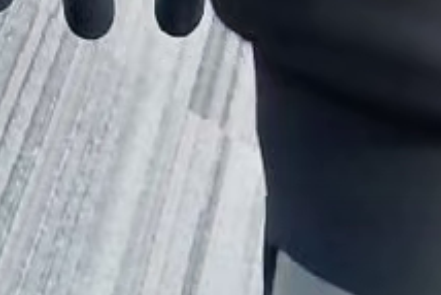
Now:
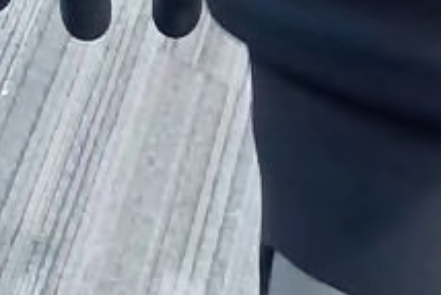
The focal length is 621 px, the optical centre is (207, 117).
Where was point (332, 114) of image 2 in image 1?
on the gripper
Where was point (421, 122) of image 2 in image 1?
on the gripper
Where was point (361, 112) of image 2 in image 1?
on the gripper
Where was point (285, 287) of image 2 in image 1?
on the gripper
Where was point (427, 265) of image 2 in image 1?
on the gripper
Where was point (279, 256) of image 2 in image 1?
on the gripper
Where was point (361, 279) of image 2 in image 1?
on the gripper
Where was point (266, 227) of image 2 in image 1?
on the gripper
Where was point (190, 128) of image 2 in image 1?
out of view
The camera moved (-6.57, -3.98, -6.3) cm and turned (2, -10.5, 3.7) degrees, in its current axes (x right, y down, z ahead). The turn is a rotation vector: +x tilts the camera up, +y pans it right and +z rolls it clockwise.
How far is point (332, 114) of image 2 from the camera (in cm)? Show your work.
In image 1: it moves with the camera, so can't triangulate
Estimated depth: about 6.6 cm
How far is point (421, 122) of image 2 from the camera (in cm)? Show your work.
In image 1: it moves with the camera, so can't triangulate
Estimated depth: about 6.1 cm
